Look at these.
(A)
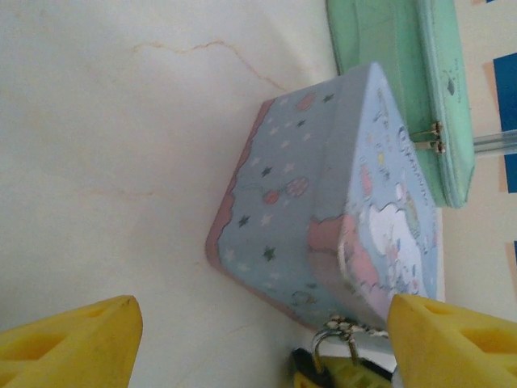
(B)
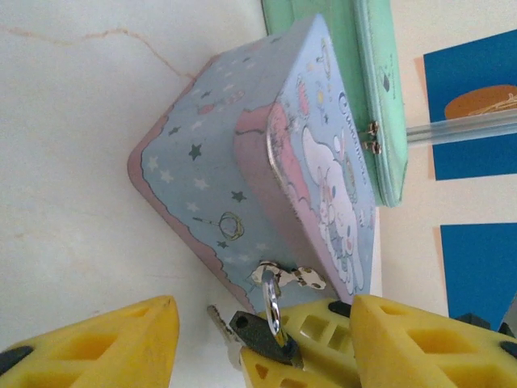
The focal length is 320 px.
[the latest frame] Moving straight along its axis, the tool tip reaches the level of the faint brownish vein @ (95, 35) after 9 cm.
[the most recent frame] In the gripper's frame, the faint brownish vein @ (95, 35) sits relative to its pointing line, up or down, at 7 cm up.
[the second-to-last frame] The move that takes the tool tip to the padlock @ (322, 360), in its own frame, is 4 cm right, 11 cm down and 7 cm forward.
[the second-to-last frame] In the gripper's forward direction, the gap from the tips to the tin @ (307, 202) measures 5 cm.
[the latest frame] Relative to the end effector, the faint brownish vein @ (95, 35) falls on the left.
